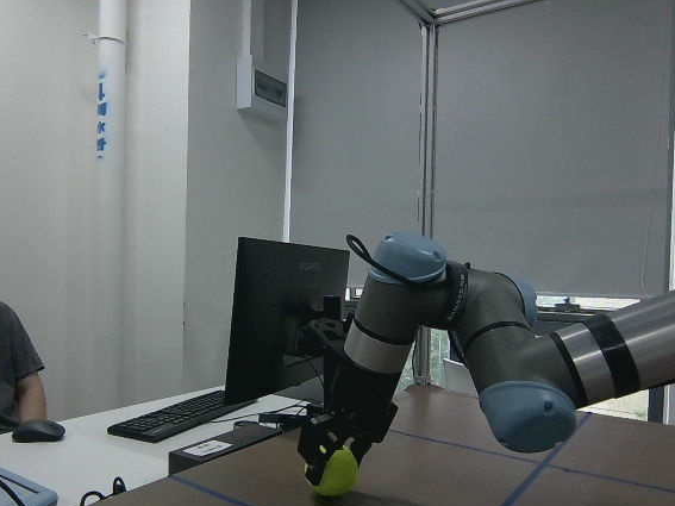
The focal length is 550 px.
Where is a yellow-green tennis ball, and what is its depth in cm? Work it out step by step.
Pixel: (342, 468)
Edge pixels: (325, 496), (353, 456)
Apparent size = √((353 − 325)² + (496 − 456)²) = 49 px
Physical size ≈ 6.0 cm
Distance from the camera = focal length × physical size / apparent size = 550 × 6.0 / 49 = 67.3 cm
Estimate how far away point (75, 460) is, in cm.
108.2
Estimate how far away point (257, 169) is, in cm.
278.8
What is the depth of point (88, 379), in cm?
257.6
